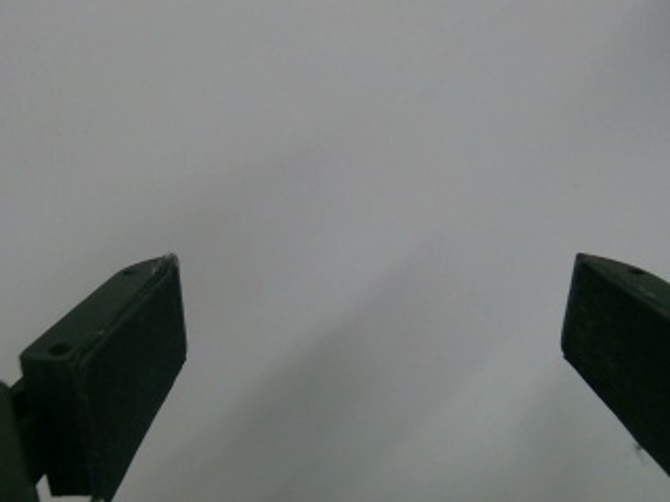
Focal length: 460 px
In this picture, how far from the camera is pixel (413, 293)? No need to be exact.
Answer: roughly 166 mm
Of the two, pixel (57, 168) and pixel (662, 350), which is closest to the camera?
Answer: pixel (662, 350)
Find the depth of pixel (434, 475). No need to be exact.
Answer: roughly 135 mm
Camera-wise, pixel (61, 57) or pixel (622, 475), which is closer?
Answer: pixel (622, 475)
Work out how far pixel (53, 126) is from the camera's viewpoint. No need to be exact.
Answer: roughly 208 mm
Quick check: how far is pixel (57, 168) from pixel (622, 475)? No need to be exact.
Answer: roughly 239 mm
